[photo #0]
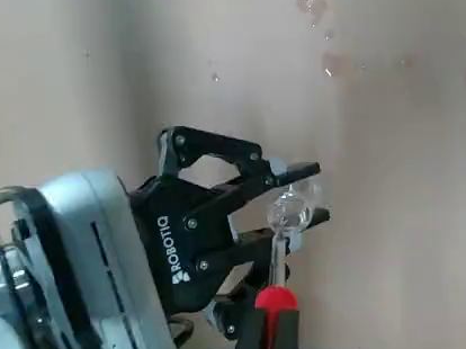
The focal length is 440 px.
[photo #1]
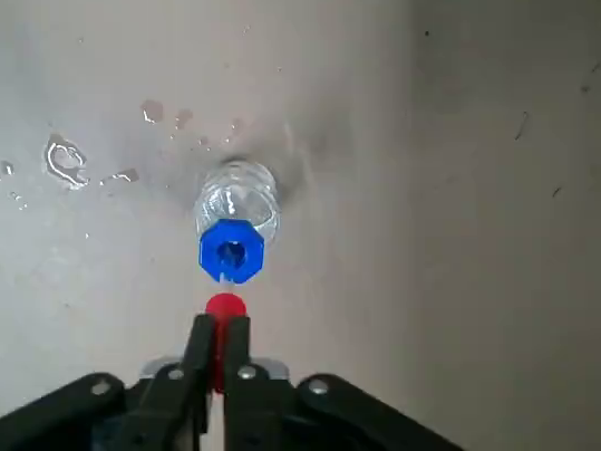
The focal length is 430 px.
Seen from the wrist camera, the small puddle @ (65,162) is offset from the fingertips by 134 mm to the left.
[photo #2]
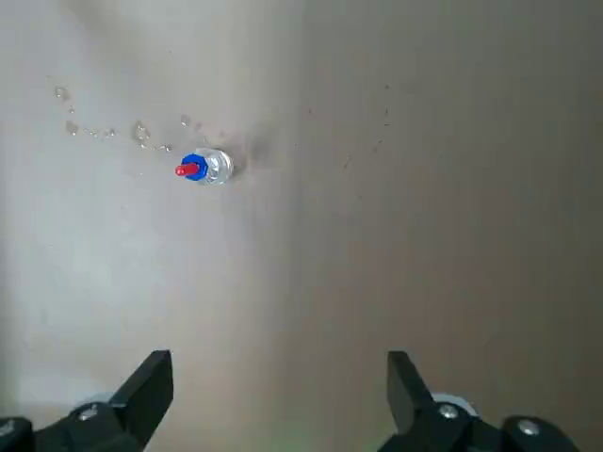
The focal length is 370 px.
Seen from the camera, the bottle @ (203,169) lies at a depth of 491 mm.
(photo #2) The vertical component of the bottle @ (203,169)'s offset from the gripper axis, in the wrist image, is 94 mm up.
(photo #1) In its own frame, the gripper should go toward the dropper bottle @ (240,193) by 3 mm to the right and 36 mm up.
